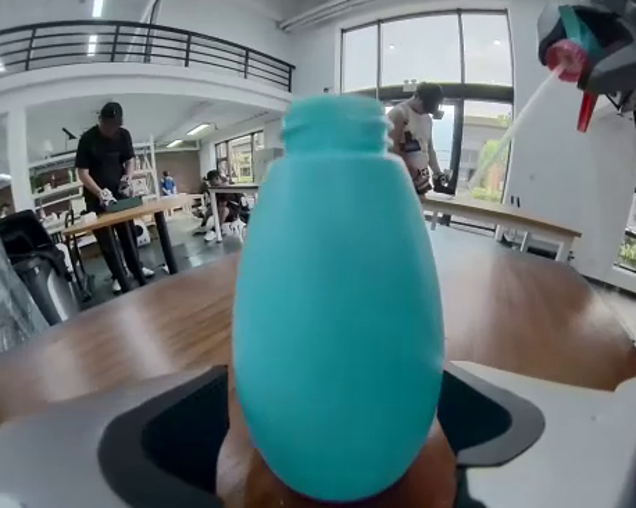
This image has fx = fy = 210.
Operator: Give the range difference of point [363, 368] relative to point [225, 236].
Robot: -293.9 cm
